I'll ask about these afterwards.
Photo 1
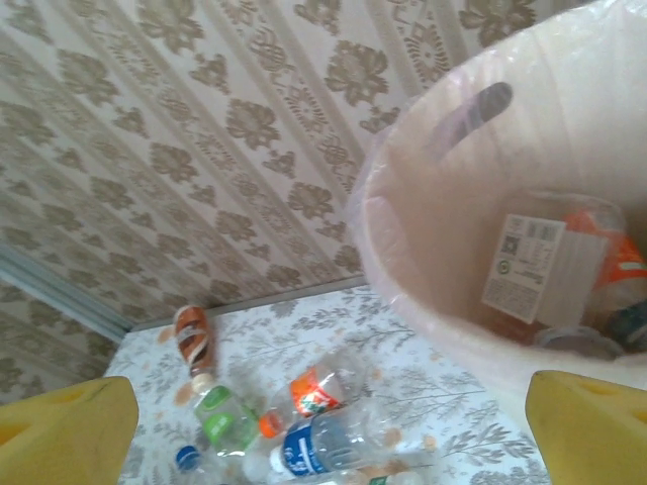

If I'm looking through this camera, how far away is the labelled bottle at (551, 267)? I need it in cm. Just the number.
30.4
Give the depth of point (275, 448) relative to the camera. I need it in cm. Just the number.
48.5
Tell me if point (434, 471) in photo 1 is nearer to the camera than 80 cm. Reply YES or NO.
YES
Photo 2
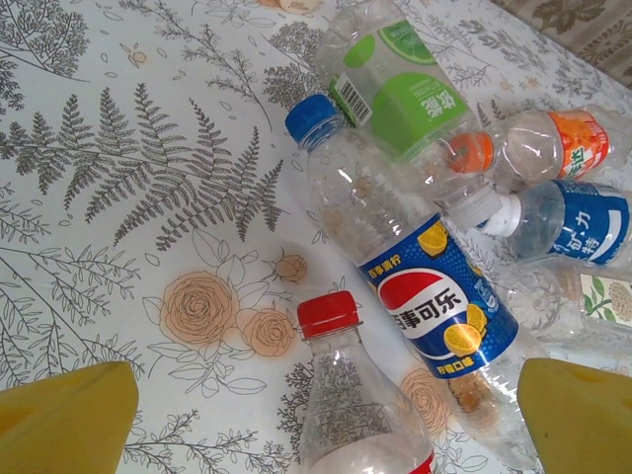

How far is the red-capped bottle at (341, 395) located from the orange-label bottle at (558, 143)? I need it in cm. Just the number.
23.8
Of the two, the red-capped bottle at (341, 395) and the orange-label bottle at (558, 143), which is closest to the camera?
red-capped bottle
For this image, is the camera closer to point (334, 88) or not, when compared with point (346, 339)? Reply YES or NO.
NO
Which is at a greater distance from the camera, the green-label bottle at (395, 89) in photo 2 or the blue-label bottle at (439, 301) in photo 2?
green-label bottle
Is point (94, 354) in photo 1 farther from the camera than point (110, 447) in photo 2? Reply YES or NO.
YES
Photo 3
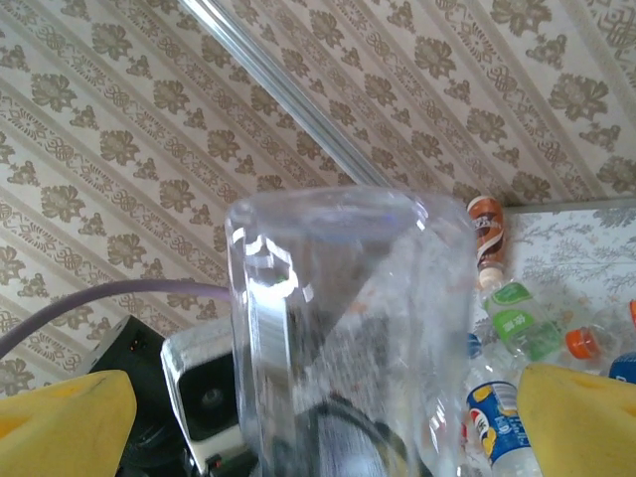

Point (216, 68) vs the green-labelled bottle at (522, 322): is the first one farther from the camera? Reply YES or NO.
YES
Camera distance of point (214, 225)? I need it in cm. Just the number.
79.7
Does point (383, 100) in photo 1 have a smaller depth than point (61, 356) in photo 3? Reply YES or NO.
YES
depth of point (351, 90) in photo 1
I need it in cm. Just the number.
42.0
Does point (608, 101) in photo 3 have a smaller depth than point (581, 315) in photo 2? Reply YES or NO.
NO
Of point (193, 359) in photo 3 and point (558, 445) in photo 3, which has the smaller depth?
point (558, 445) in photo 3
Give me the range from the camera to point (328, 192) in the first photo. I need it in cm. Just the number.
53.5
